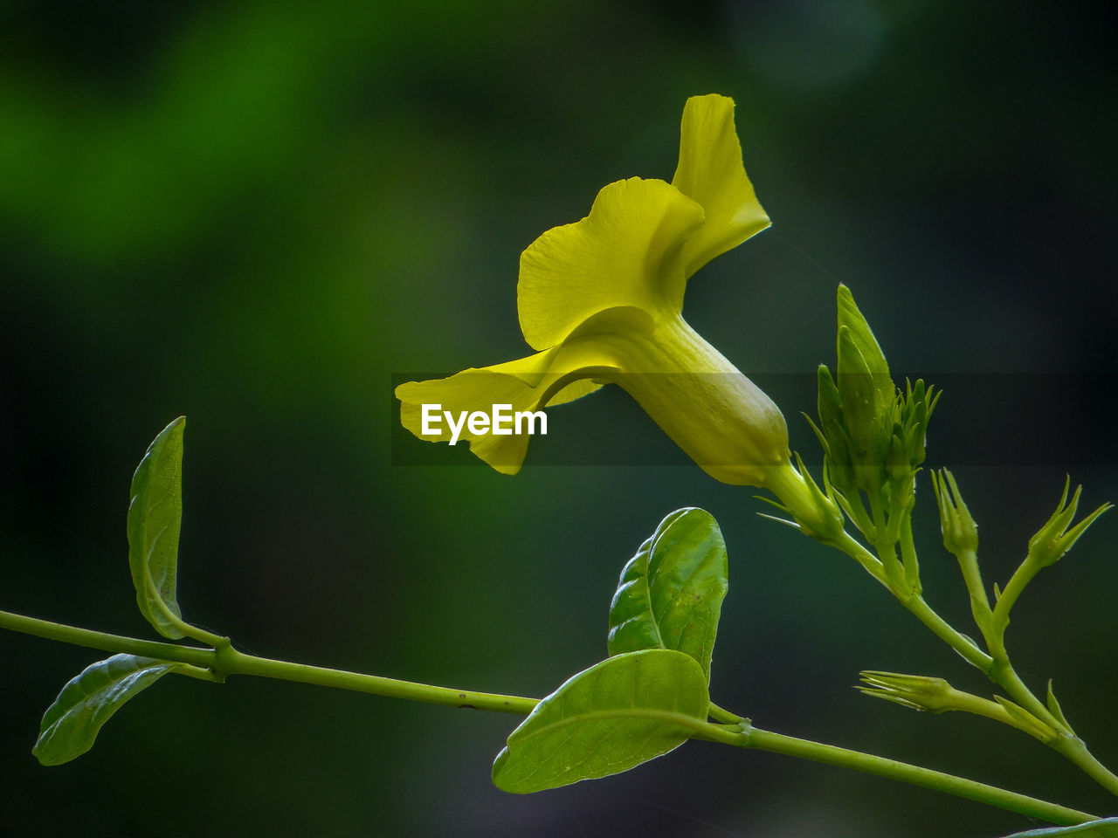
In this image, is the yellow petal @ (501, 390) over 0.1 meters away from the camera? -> yes
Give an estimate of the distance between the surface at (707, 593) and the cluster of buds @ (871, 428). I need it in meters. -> It's about 0.032 meters.
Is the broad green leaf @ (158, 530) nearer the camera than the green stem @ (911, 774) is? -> no
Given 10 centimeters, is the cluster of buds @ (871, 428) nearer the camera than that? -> no
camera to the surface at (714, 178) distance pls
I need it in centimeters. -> Its depth is about 19.1 centimeters.
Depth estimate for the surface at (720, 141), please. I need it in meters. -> Roughly 0.189 meters.
